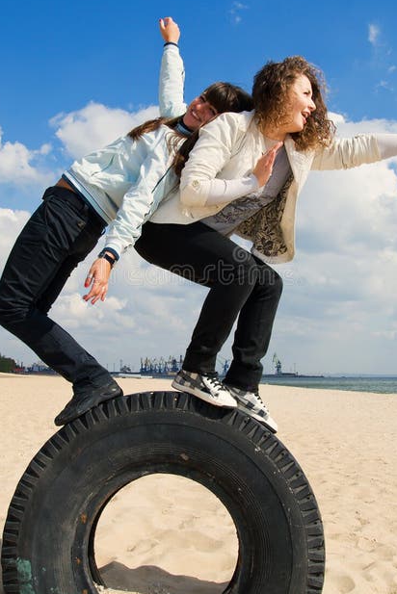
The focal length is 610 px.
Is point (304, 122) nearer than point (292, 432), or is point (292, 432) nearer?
point (304, 122)

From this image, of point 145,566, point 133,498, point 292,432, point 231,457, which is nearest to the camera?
point 231,457

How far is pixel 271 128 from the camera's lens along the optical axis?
3340mm

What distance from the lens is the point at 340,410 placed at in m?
23.7

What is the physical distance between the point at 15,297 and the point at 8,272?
14 cm

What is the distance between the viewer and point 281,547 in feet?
9.77

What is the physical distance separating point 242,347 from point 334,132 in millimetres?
1399

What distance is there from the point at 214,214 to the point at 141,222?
50 centimetres

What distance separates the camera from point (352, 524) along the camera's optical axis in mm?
5372

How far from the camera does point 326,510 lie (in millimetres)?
5888

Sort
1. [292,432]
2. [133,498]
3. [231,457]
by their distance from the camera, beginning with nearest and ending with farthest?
[231,457], [133,498], [292,432]

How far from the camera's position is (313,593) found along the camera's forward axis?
9.79 ft

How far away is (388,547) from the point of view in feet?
15.2

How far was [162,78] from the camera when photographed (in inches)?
156

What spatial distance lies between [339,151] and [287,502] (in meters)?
1.98

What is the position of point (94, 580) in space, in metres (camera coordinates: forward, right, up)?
(3.33, -0.55, -1.51)

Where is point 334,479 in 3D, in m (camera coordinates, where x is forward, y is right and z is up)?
(7.69, 1.70, -2.27)

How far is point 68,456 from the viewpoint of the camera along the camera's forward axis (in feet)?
10.2

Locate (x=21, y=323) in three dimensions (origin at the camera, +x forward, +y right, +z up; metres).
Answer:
(3.28, -0.95, -0.14)

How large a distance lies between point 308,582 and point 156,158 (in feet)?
7.43

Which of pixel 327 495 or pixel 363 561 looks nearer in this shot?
pixel 363 561

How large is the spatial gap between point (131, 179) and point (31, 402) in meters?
19.4

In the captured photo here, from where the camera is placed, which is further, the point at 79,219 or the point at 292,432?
the point at 292,432
